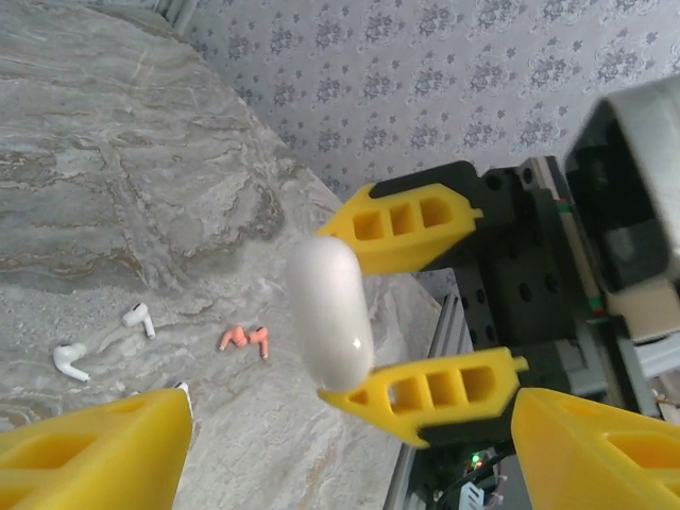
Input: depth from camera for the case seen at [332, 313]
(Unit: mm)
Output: 108 mm
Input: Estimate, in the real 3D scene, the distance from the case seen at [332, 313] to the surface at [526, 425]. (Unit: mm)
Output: 51 mm
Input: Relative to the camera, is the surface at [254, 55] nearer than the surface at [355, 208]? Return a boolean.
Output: False
